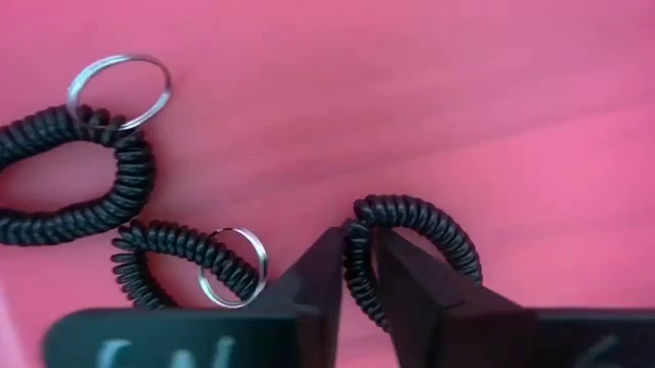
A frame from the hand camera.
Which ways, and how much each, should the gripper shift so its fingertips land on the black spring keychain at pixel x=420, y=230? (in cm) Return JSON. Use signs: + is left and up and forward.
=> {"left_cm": -1.8, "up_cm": 0.7, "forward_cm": -0.3}
